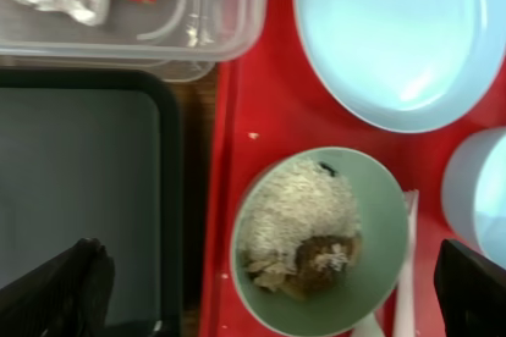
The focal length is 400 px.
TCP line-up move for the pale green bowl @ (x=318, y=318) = right: 29 millimeters / down: 155 millimeters
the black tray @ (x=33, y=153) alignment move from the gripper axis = left: 138 millimeters / down: 44 millimeters
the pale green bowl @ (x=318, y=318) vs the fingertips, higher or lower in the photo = lower
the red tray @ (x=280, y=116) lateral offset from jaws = right: 4 millimeters
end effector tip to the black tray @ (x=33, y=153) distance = 190 millimeters
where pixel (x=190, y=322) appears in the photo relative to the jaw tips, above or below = below
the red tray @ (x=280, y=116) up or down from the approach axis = down
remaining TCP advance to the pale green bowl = 102 millimeters
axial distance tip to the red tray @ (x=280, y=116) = 176 millimeters
